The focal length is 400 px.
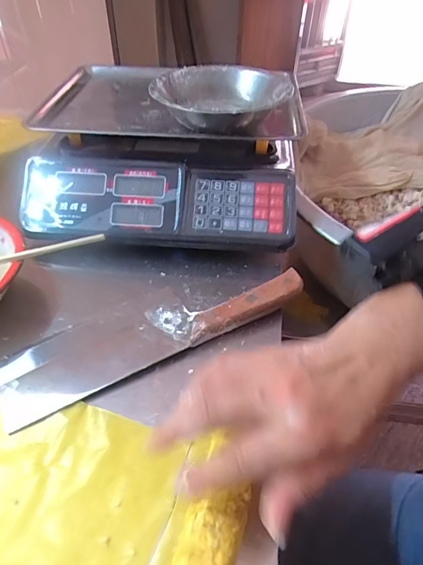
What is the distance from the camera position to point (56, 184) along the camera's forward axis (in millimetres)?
467

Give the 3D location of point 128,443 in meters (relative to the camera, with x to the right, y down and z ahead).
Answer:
(-0.065, 0.126, 0.312)

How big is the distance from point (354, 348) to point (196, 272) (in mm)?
237

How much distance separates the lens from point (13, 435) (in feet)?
1.037

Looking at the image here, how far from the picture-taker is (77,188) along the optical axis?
1.529 ft

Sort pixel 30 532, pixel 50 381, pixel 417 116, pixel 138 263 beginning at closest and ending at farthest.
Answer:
pixel 30 532, pixel 50 381, pixel 138 263, pixel 417 116

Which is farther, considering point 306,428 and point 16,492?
point 16,492

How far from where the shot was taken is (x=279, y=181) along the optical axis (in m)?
0.466

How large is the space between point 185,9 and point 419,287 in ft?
8.428

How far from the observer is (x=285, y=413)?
0.218 meters

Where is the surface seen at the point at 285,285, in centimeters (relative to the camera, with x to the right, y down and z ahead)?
(7.6, 0.3, 40.9)

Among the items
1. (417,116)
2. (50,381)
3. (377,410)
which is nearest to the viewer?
(377,410)

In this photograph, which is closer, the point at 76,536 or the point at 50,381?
the point at 76,536

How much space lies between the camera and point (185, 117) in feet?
1.481

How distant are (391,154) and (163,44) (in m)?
2.118

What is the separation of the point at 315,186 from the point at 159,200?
11.32 inches

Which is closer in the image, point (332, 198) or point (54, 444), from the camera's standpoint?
point (54, 444)

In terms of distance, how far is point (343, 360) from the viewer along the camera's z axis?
0.247m

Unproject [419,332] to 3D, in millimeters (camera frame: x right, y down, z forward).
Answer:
(134, 32, 257)

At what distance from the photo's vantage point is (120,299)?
41.9cm

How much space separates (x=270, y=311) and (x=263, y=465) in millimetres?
198

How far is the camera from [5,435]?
31.7cm

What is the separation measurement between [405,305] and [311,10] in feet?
8.383
